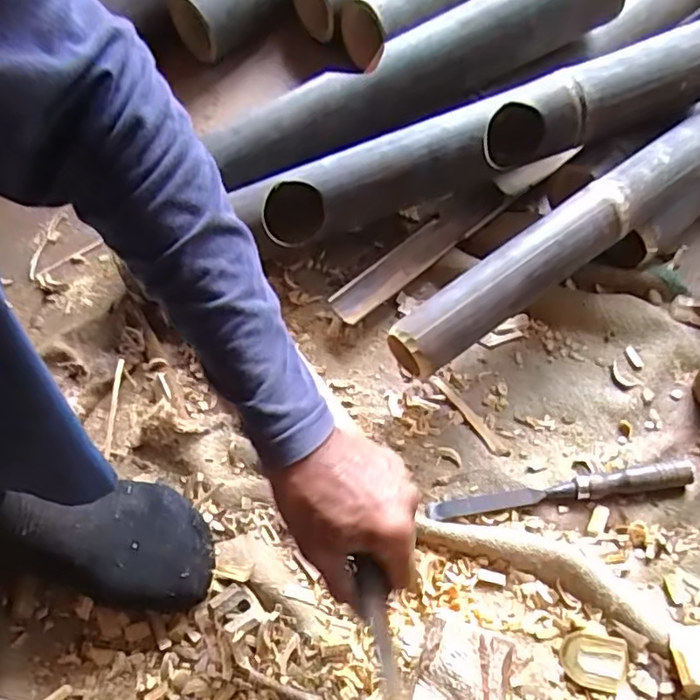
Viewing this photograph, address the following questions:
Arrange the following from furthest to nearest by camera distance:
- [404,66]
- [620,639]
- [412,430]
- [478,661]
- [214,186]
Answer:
[404,66] > [412,430] > [620,639] > [478,661] > [214,186]

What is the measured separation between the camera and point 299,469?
0.37 meters

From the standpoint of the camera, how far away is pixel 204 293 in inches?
14.05

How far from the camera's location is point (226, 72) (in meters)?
0.76

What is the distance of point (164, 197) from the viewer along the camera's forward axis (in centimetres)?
34.2

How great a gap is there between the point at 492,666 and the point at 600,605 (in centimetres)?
13.2

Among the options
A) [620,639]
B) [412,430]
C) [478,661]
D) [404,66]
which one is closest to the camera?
[478,661]

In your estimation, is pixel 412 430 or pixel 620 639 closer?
pixel 620 639

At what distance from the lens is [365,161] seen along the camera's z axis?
0.59m

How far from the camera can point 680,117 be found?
0.62 meters

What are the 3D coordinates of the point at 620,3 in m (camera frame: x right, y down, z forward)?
(0.267, -0.330, 0.644)

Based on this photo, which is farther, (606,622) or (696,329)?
(696,329)

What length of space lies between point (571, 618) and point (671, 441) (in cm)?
20.0

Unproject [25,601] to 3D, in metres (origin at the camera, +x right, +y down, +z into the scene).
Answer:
(-0.278, 0.218, 0.479)

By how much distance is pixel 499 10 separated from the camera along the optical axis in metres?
0.64

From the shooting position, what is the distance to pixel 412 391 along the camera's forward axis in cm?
57.9

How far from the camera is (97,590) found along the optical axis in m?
0.46

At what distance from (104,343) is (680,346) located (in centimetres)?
57.3

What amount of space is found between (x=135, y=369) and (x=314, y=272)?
206 millimetres

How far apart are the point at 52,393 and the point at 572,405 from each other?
464 millimetres

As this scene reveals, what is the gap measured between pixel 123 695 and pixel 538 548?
1.236 feet

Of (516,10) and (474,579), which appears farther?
(516,10)

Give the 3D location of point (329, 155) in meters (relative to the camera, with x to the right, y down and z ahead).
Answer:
(-0.018, -0.173, 0.593)
